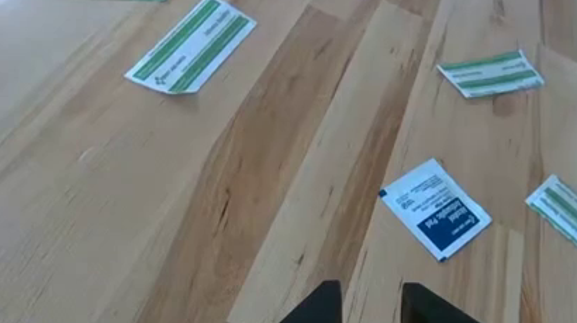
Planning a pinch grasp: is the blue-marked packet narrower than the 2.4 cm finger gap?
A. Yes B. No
B. No
